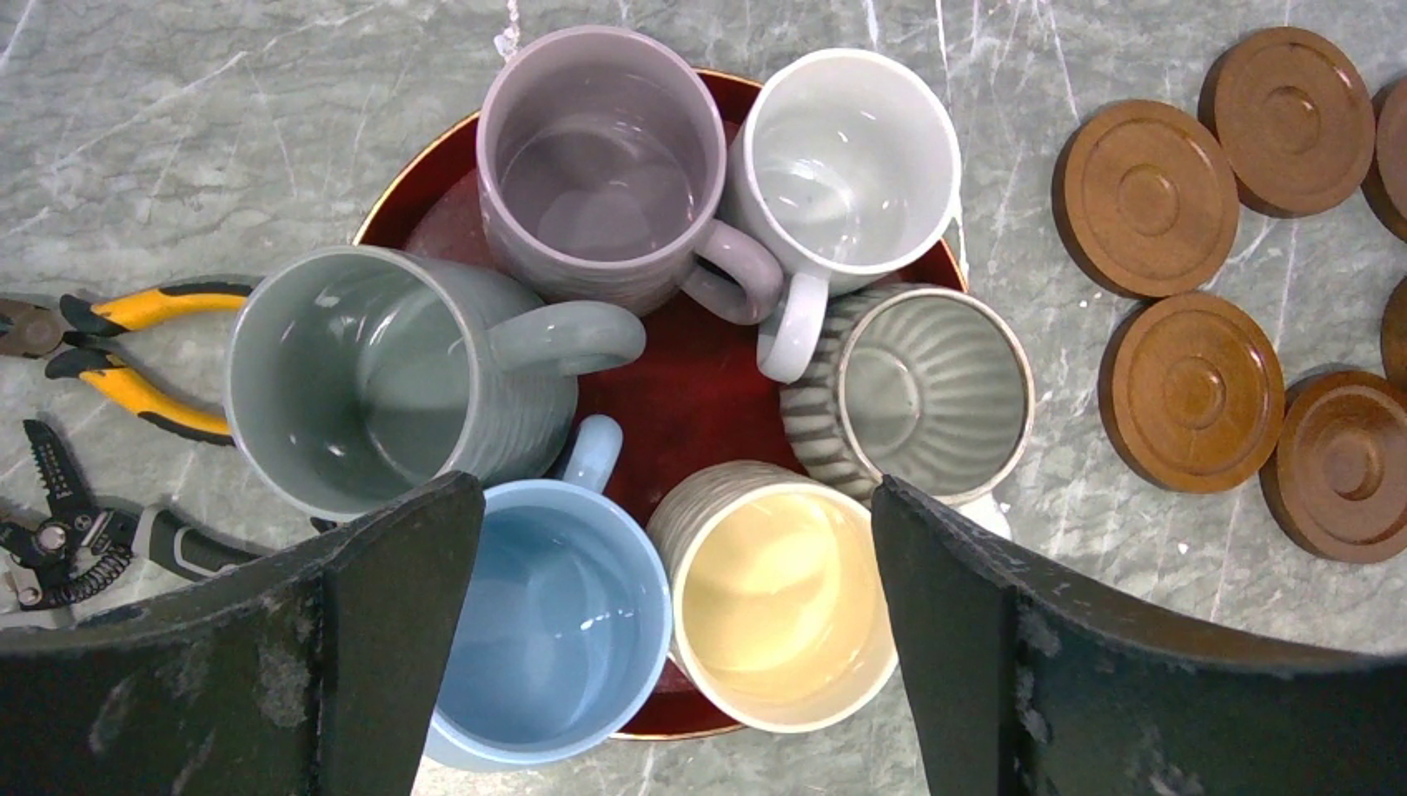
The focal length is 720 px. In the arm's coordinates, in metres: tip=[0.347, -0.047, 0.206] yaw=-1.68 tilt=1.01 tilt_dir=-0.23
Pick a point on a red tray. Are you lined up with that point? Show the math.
Red tray: pixel (691, 398)
Spot straight below the gripper: (613, 484)
Gap right in the image ~ 0.036 m
Gap up in the image ~ 0.041 m
Image right, in the arm's axes = (cos(yaw), sin(yaw)) = (cos(-1.68), sin(-1.68)) = (-0.109, -0.994)
Image up, in the arm's axes = (-sin(yaw), cos(yaw)) = (0.994, -0.109)
Move = gap right * image right + gap up * image up = 0.036 * (-0.109, -0.994) + 0.041 * (0.994, -0.109) = (0.037, -0.040) m
New position = tip + move = (0.347, -0.047) + (0.037, -0.040) = (0.384, -0.087) m
Distance to move = sqrt(0.037**2 + (-0.040)**2) = 0.054 m
Lined up (within 0.02 m)? 0.054 >= 0.02, so no
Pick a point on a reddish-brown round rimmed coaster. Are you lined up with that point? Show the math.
Reddish-brown round rimmed coaster: pixel (1145, 183)
Spot straight below the gripper: (613, 484)
Gap right in the image ~ 0.288 m
Gap up in the image ~ 0.169 m
Image right, in the arm's axes = (cos(yaw), sin(yaw)) = (cos(-1.68), sin(-1.68)) = (-0.109, -0.994)
Image up, in the arm's axes = (-sin(yaw), cos(yaw)) = (0.994, -0.109)
Move = gap right * image right + gap up * image up = 0.288 * (-0.109, -0.994) + 0.169 * (0.994, -0.109) = (0.137, -0.305) m
New position = tip + move = (0.347, -0.047) + (0.137, -0.305) = (0.484, -0.352) m
Distance to move = sqrt(0.137**2 + (-0.305)**2) = 0.334 m
Lined up (within 0.02 m)? 0.334 >= 0.02, so no
